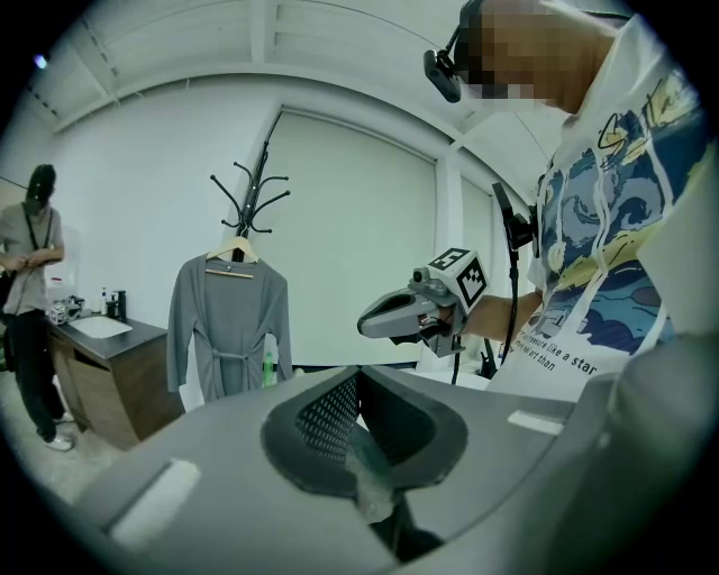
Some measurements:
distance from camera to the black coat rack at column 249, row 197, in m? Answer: 0.631
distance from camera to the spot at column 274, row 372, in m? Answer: 0.938
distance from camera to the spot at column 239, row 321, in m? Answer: 0.575
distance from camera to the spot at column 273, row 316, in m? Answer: 0.628
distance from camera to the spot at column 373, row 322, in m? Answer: 0.215
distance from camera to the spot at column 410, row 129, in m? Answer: 1.133
